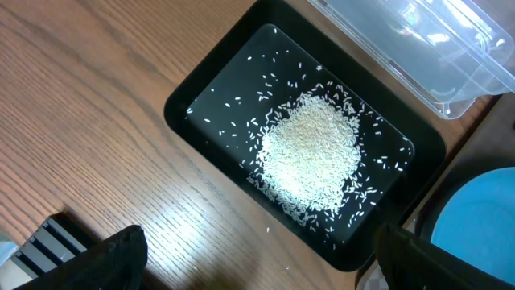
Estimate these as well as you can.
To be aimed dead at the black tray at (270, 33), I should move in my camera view up.
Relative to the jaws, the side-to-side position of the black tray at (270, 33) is 0.5 in to the right.
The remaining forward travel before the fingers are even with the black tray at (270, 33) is 11.0 in.
